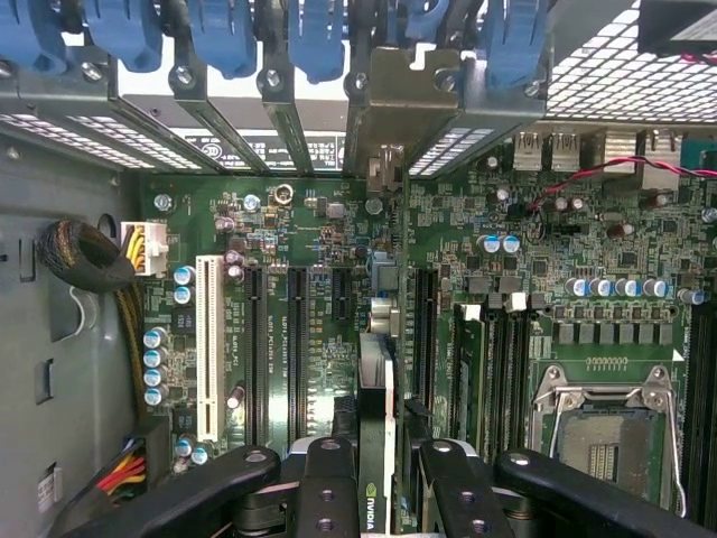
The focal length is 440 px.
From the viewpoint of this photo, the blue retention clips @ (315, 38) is 8.8 centimetres away.
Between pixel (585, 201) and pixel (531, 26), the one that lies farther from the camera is pixel (585, 201).
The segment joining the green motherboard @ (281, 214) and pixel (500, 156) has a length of 10.5 centimetres.
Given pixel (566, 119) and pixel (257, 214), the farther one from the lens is pixel (257, 214).
